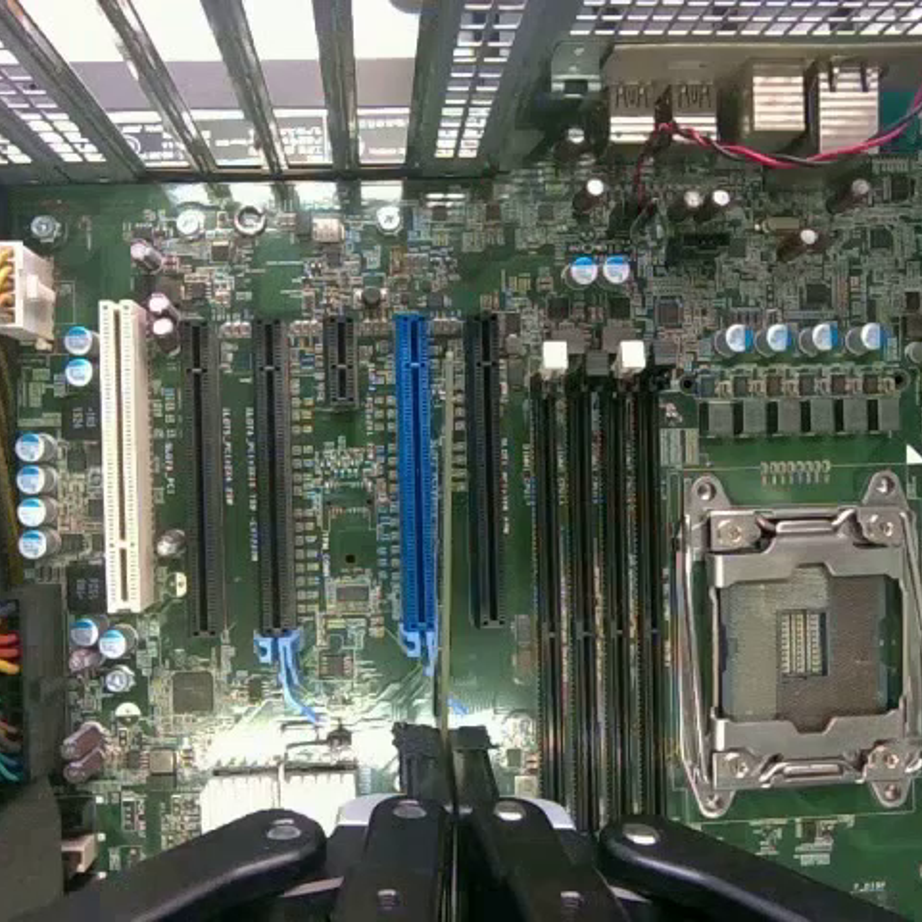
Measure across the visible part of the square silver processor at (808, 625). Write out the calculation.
True size ≈ 8.4 cm
Endpoints: (803, 509), (817, 785)
Apparent size = √((817 − 803)² + (785 − 509)²) = 276 px
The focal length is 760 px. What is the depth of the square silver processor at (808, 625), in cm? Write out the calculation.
Depth = focal length × true size ÷ apparent size = 760 × 8.4 ÷ 276 = 23.1 cm
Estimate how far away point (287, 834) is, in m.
0.09
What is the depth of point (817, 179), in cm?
23.0
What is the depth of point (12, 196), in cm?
22.0
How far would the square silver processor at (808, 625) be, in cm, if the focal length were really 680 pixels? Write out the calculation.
Depth = focal length × true size ÷ apparent size = 680 × 8.4 ÷ 276 = 20.7 cm
